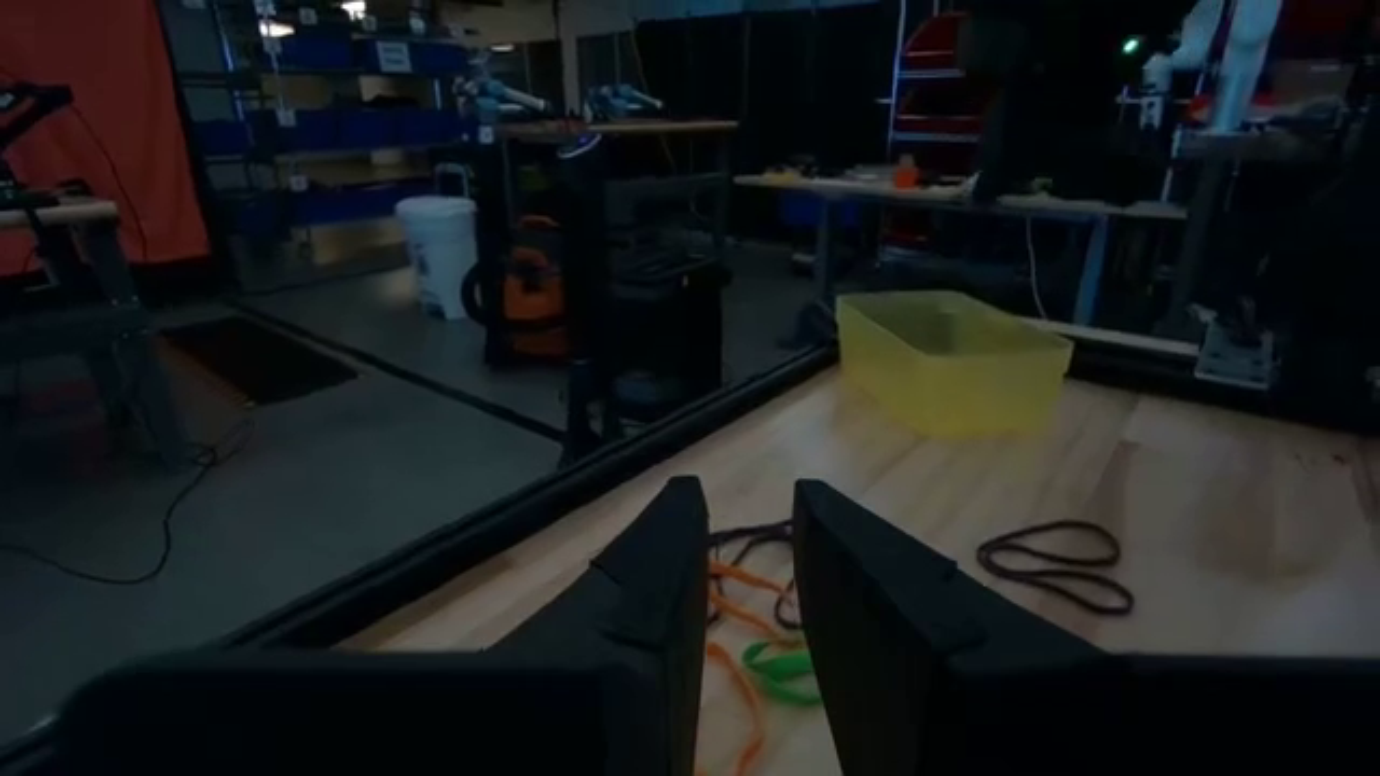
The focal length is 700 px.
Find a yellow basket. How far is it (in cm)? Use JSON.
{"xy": [960, 367], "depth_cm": 51.3}
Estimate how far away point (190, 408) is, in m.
2.67
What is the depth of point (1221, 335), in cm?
65.2
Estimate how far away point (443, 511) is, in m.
1.97
